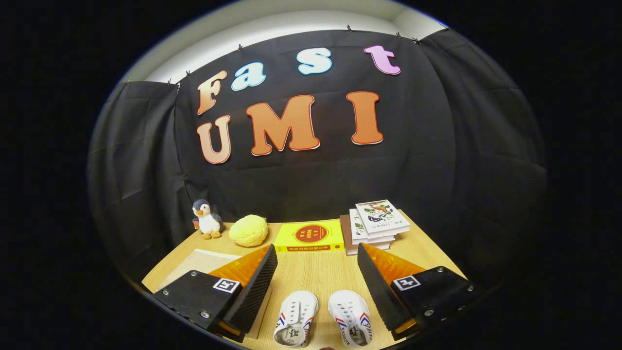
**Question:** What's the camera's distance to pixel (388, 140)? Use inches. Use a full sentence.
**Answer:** Pixel (388, 140) appears at a camera distance of 28.8 in.

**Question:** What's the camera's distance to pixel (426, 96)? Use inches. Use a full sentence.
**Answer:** Pixel (426, 96) appears at a camera distance of 24.1 in.

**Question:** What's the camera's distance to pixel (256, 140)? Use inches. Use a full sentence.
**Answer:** Pixel (256, 140) appears at a camera distance of 31.1 in.

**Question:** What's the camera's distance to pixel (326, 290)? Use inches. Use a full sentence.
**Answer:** Pixel (326, 290) appears at a camera distance of 13.6 in.

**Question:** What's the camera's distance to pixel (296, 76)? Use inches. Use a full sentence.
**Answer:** Pixel (296, 76) appears at a camera distance of 26.2 in.

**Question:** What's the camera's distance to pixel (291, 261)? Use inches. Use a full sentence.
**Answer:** Pixel (291, 261) appears at a camera distance of 19.3 in.

